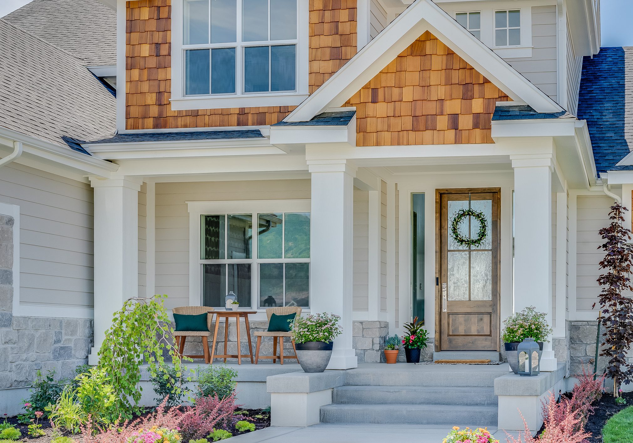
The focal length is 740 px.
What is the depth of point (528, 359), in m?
6.770
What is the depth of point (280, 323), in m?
9.086
